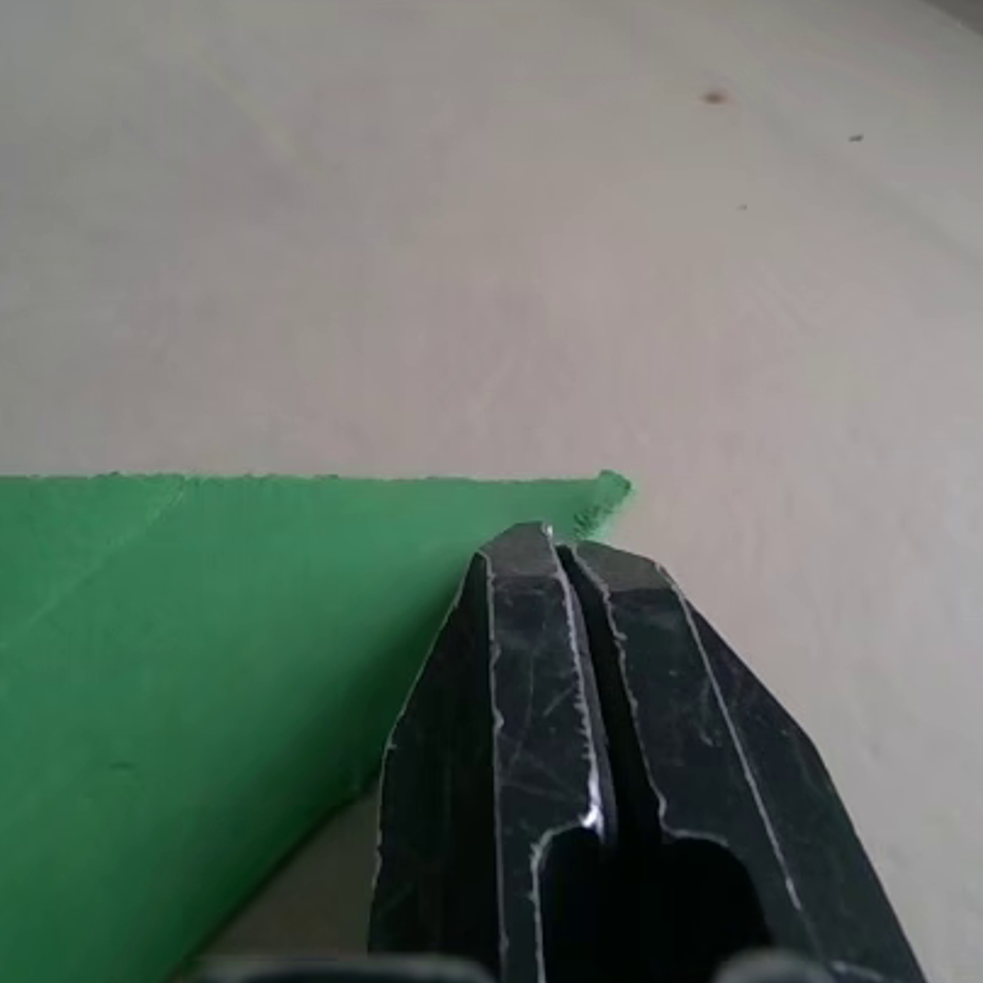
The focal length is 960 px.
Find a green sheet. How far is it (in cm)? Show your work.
Pixel: (135, 675)
Edges: (170, 477), (172, 971)
Size in the image = √((172 − 170)² + (971 − 477)²) = 494 px
Actual size ≈ 4.9 cm
Distance = focal length × actual size ÷ size in the image = 960 × 4.9 ÷ 494 = 9.5 cm
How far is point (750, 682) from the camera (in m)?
0.073
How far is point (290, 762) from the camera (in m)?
0.090
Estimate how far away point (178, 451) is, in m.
0.106
